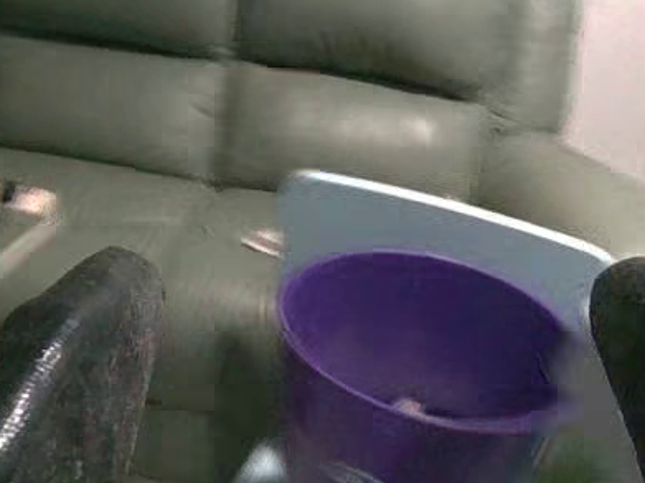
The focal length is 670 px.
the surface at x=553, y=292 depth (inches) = 29
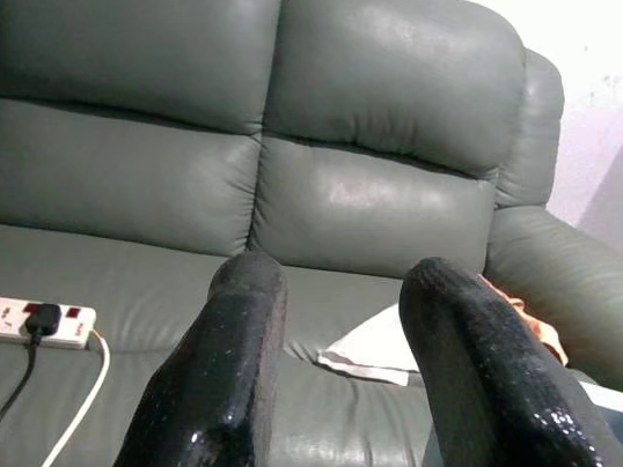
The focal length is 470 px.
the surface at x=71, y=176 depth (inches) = 34
